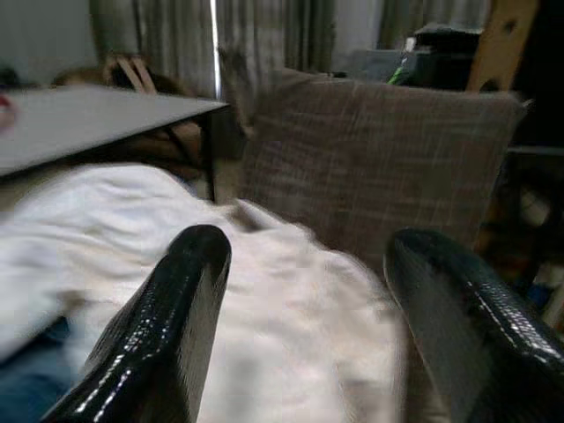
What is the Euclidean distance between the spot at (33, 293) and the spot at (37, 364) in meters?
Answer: 0.046 m
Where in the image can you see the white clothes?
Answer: (291, 353)
